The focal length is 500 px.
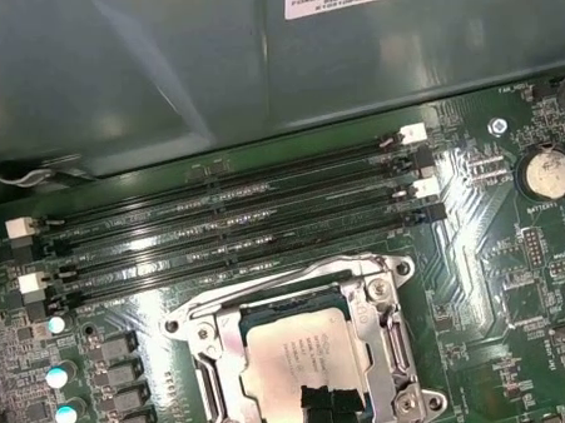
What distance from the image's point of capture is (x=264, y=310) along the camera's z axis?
194 millimetres

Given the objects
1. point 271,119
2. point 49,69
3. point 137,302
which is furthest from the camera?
point 137,302

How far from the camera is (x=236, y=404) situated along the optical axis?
7.53 inches

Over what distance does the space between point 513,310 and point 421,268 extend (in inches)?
1.67

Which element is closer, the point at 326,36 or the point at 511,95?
the point at 326,36

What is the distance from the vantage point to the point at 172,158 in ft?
0.66

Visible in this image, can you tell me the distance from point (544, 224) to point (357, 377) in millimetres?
100

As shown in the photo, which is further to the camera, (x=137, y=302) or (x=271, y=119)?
(x=137, y=302)

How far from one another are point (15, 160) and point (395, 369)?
6.13 inches

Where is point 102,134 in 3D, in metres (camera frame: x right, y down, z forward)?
(-0.056, -0.024, 0.155)

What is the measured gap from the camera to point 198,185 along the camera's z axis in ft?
0.66

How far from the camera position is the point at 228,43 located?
0.343 feet

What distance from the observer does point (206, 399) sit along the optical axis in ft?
0.63

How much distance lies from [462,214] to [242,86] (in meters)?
0.11

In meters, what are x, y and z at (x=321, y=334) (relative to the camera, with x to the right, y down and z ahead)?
(0.015, 0.048, 0.191)

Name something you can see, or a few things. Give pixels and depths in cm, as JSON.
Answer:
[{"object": "green motherboard", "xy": [502, 277], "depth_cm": 20.1}, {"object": "small pale silvery cpu", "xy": [296, 358], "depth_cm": 19.0}]

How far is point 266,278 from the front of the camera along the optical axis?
0.20 meters

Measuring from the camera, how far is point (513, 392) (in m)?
0.20
